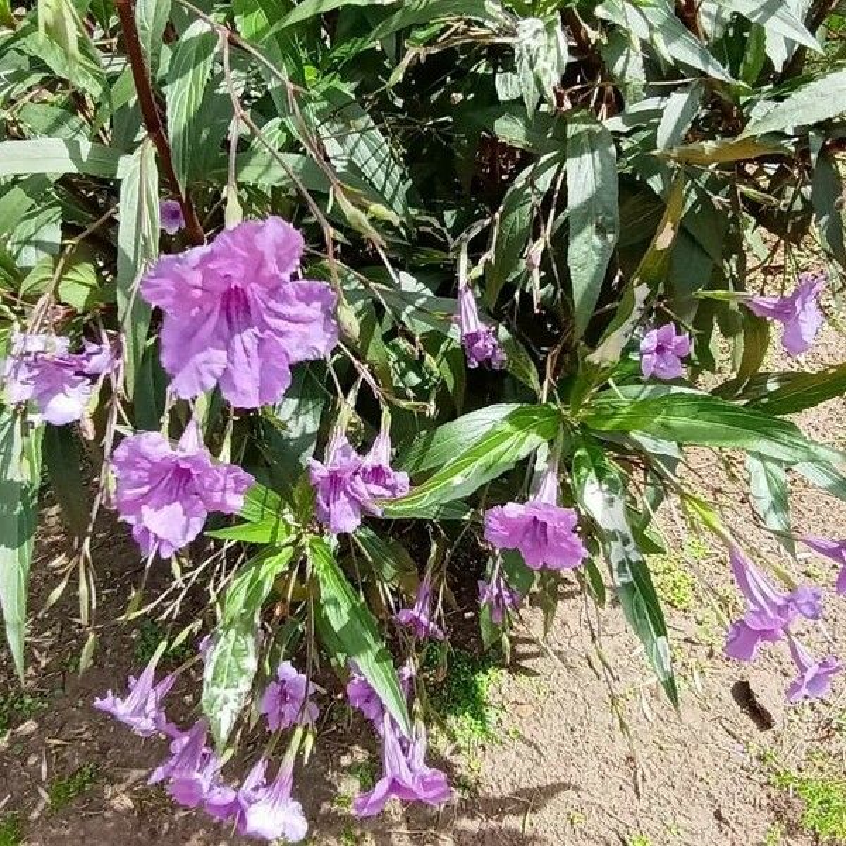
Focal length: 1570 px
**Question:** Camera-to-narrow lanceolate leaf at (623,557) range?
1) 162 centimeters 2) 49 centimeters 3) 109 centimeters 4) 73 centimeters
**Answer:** 2

